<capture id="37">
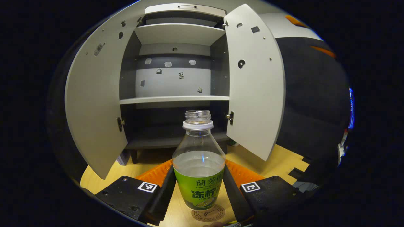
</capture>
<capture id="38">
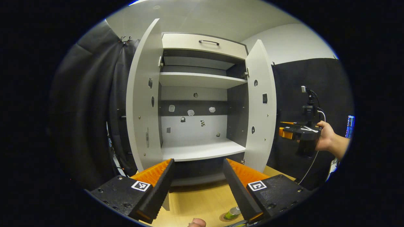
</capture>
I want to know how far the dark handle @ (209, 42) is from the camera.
440 mm.

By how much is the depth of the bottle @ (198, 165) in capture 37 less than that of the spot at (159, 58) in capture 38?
259 mm.

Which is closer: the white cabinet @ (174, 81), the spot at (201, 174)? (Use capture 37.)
The spot at (201, 174).

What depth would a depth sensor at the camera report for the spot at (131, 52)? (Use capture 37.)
350 mm.

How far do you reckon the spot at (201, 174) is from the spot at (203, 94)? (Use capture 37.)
633 mm.

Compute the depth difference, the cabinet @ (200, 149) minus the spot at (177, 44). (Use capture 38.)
170 mm.

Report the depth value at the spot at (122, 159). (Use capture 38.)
591 mm.

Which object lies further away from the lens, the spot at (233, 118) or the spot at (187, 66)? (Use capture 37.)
The spot at (187, 66).

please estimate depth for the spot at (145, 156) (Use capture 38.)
190 mm.

